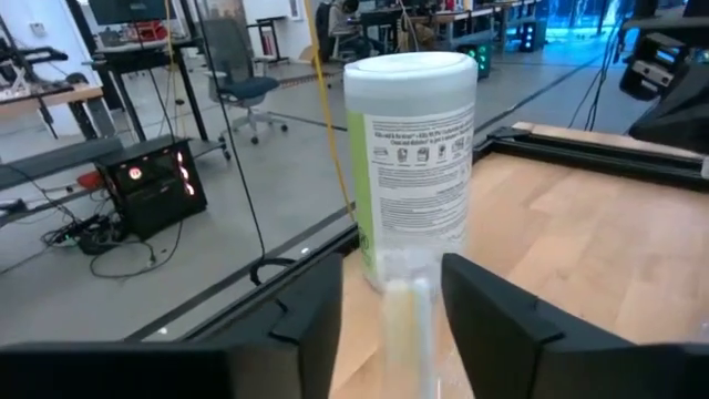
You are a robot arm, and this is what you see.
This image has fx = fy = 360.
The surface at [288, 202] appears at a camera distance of 237 cm.
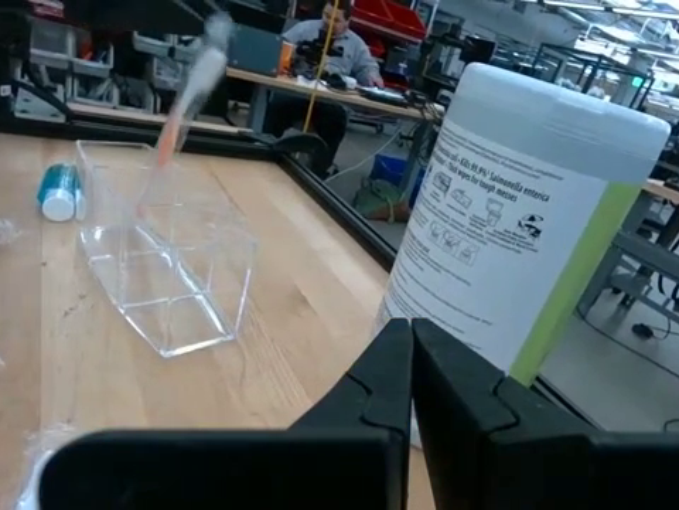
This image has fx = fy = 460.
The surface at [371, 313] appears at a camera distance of 40 cm.
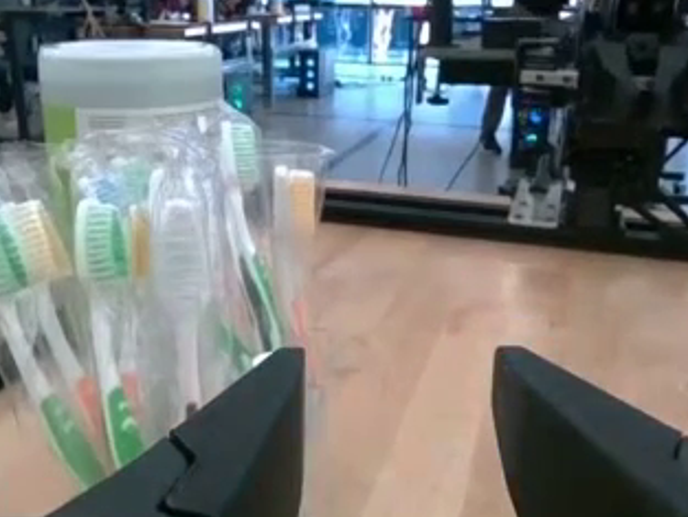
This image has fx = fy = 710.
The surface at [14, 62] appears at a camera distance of 445 cm.
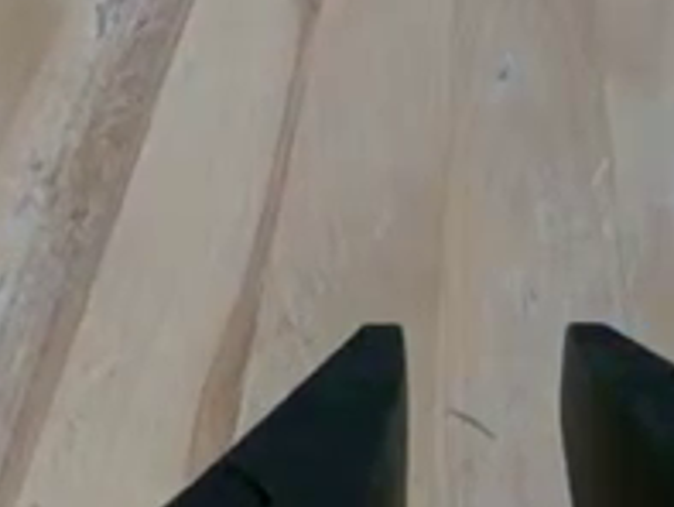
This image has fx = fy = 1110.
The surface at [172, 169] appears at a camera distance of 33 cm.
